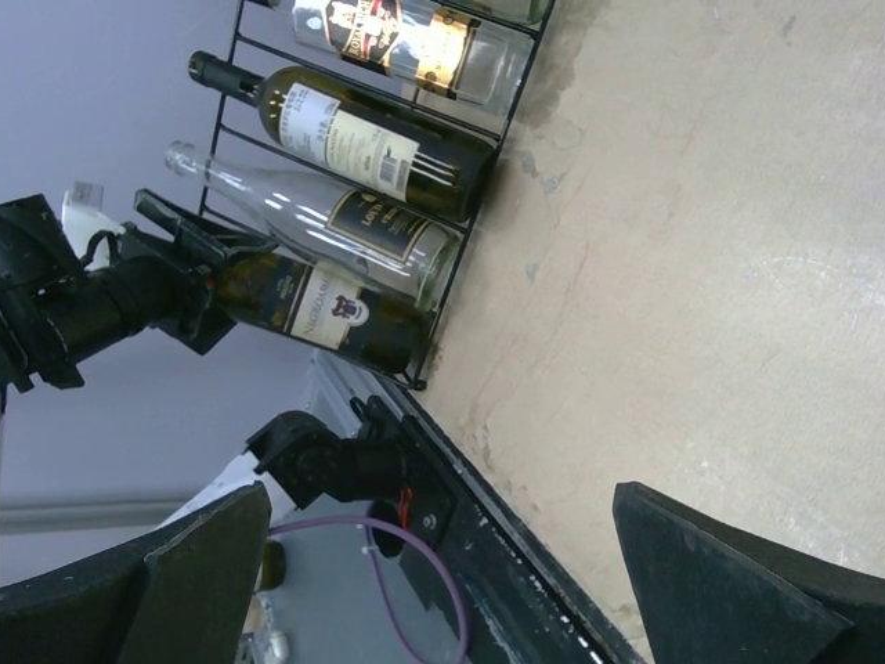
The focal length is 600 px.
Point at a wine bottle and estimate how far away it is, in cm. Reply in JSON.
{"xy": [291, 298], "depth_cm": 54.8}
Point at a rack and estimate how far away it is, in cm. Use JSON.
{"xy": [408, 379], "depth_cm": 62.0}
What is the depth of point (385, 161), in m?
0.501
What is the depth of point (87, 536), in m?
0.793
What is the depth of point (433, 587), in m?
0.560
